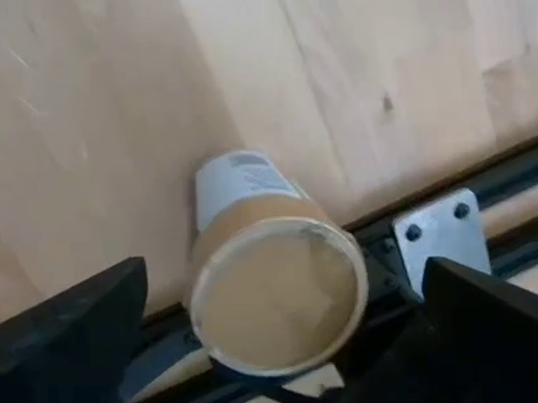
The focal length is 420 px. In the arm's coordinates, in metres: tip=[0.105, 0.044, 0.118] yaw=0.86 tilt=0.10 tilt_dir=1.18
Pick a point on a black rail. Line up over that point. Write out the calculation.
Black rail: at (530, 168)
Spot straight below the gripper: (282, 247)
Gap right in the picture: about 0.162 m
Gap up in the picture: about -0.002 m
Picture right, in the arm's axes = (cos(yaw), sin(yaw)) = (cos(0.86), sin(0.86)) = (0.652, 0.758)
Picture up, in the arm's axes = (-sin(yaw), cos(yaw)) = (-0.758, 0.652)
Move = gap right * picture right + gap up * picture up = 0.162 * (0.652, 0.758) + (-0.002) * (-0.758, 0.652) = (0.107, 0.121) m
New position = tip + move = (0.105, 0.044) + (0.107, 0.121) = (0.212, 0.165) m
Length of the move = sqrt(0.107^2 + 0.121^2) = 0.162 m
Lined up to begin with (within 0.02 m)? 0.162 >= 0.02, so no
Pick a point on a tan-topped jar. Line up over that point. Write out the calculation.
Tan-topped jar: at (277, 289)
Spot straight below the gripper: (282, 247)
Gap right in the picture: about -0.001 m
Gap up in the picture: about -0.014 m
Picture right, in the arm's axes = (cos(yaw), sin(yaw)) = (cos(0.86), sin(0.86)) = (0.652, 0.758)
Picture up, in the arm's axes = (-sin(yaw), cos(yaw)) = (-0.758, 0.652)
Move = gap right * picture right + gap up * picture up = -0.001 * (0.652, 0.758) + (-0.014) * (-0.758, 0.652) = (0.010, -0.010) m
New position = tip + move = (0.105, 0.044) + (0.010, -0.010) = (0.115, 0.034) m
Length of the move = sqrt(0.010^2 + (-0.010)^2) = 0.014 m
Lined up to begin with (within 0.02 m)? 0.014 < 0.02, so yes
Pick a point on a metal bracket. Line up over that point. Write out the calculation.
Metal bracket: at (440, 232)
Spot straight below the gripper: (282, 247)
Gap right in the picture: about 0.105 m
Gap up in the picture: about -0.036 m (as if seen from straight overhead; perspective puts the point's pixel above the landing spot)
Picture right, in the arm's axes = (cos(yaw), sin(yaw)) = (cos(0.86), sin(0.86)) = (0.652, 0.758)
Picture up, in the arm's axes = (-sin(yaw), cos(yaw)) = (-0.758, 0.652)
Move = gap right * picture right + gap up * picture up = 0.105 * (0.652, 0.758) + (-0.036) * (-0.758, 0.652) = (0.096, 0.056) m
New position = tip + move = (0.105, 0.044) + (0.096, 0.056) = (0.201, 0.100) m
Length of the move = sqrt(0.096^2 + 0.056^2) = 0.111 m
Lined up to begin with (within 0.02 m)? 0.111 >= 0.02, so no
